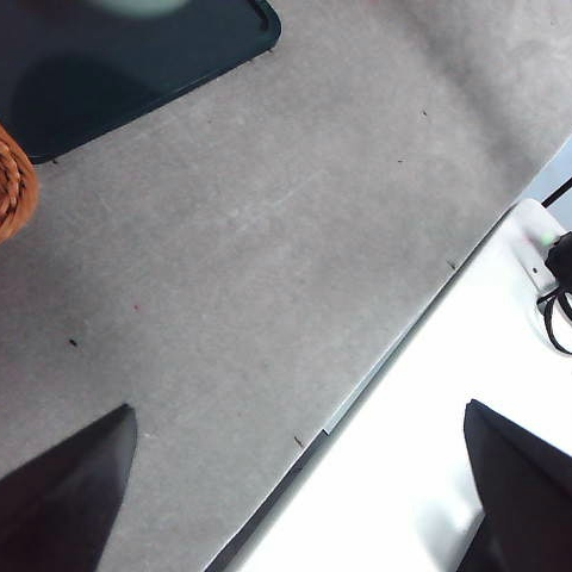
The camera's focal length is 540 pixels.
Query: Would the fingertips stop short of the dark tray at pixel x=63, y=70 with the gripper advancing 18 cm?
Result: Yes
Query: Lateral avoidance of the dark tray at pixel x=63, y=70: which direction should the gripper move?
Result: Right
